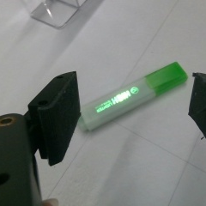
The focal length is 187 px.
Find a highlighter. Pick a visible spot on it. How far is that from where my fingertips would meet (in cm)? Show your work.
Where the fingertips would meet: pixel (131, 95), depth: about 10.8 cm
Highlighter: pixel (134, 94), depth: about 18.6 cm
Ahead = object depth - fingertip depth = 18.6 - 10.8 = 7.8 cm
Right of the fingertips: about 0.7 cm
Down from the fingertips: about -0.4 cm
Total distance = sqrt(ahead^2 + right^2 + down^2) = sqrt(7.8^2 + 0.7^2 + (-0.4)^2) = 7.8 cm
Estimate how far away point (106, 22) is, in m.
0.247
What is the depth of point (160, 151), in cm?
17.5
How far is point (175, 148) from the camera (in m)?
0.175
